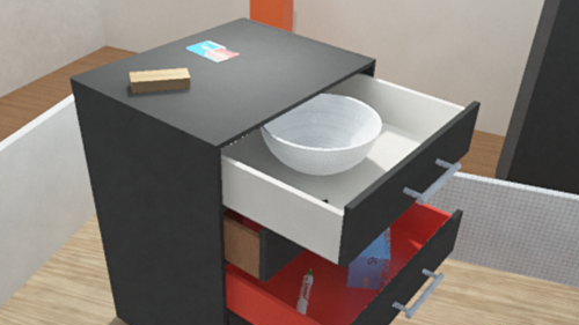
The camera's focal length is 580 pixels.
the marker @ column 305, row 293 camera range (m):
0.972
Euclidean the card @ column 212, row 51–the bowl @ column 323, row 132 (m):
0.252
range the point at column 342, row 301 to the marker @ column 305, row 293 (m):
0.067
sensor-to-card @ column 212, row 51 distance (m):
1.060
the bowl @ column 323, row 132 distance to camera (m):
1.004
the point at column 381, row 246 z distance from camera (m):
0.992
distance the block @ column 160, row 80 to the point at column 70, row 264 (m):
0.665
